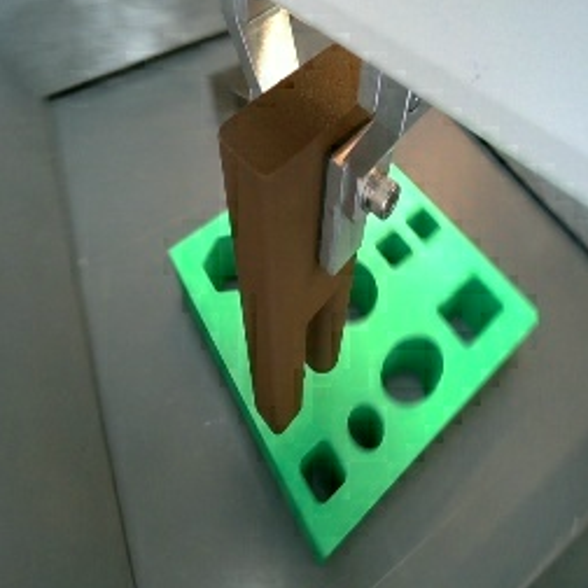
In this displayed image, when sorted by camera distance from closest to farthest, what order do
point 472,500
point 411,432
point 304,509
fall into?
point 304,509 < point 411,432 < point 472,500

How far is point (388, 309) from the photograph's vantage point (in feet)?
1.001

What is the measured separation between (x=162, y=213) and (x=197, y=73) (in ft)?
0.706

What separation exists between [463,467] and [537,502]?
5.7 cm

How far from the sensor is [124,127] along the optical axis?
485 mm

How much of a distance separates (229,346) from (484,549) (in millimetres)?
224

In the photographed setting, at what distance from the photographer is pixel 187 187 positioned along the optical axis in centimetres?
43.6

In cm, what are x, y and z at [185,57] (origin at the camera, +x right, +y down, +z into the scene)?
(-16.7, -27.4, 55.8)

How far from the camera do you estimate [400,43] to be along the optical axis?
0.077 metres

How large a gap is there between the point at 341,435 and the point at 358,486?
0.028 metres

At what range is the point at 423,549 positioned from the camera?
0.272m

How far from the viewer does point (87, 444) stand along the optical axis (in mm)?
285

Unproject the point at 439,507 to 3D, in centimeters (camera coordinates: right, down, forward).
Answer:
(11.4, 12.5, 28.5)

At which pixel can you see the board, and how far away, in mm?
(498, 346), 291 mm

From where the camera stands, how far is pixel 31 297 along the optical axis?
1.042 feet

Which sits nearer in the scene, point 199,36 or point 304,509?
point 304,509

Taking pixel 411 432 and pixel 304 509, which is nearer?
pixel 304 509

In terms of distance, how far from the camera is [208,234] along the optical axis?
0.338m
